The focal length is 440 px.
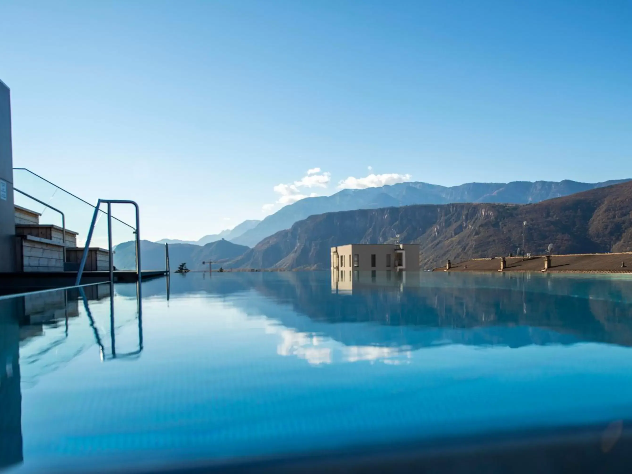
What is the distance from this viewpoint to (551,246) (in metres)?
39.7

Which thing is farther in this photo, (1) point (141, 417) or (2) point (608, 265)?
(2) point (608, 265)

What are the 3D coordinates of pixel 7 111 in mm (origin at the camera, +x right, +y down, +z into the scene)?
(-6311, -2562, 8778)

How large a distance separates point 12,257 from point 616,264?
2825 cm

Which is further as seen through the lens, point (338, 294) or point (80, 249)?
point (80, 249)

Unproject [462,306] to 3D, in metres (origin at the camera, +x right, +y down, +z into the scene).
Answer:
(1.95, 0.93, 5.96)

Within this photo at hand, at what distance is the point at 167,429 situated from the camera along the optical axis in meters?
1.55

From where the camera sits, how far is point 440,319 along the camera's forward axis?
4622mm

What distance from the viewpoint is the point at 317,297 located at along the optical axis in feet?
25.5

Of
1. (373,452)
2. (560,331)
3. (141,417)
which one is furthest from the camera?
(560,331)

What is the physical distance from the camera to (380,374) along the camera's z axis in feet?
7.62

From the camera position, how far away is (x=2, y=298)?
6.20 meters

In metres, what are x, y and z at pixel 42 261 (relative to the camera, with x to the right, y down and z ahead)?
(-5.98, 0.53, 9.43)

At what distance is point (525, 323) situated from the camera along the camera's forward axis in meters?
4.33

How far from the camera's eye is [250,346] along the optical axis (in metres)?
3.15

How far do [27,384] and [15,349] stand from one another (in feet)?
3.32

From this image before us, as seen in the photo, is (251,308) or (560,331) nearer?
(560,331)

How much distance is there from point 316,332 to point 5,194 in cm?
784

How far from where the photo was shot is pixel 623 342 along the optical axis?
130 inches

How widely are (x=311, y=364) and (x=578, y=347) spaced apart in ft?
6.28

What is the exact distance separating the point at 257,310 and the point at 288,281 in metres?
9.67

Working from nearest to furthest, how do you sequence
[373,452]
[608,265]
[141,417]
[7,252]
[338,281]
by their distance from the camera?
1. [373,452]
2. [141,417]
3. [7,252]
4. [338,281]
5. [608,265]

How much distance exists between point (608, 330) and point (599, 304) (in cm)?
277
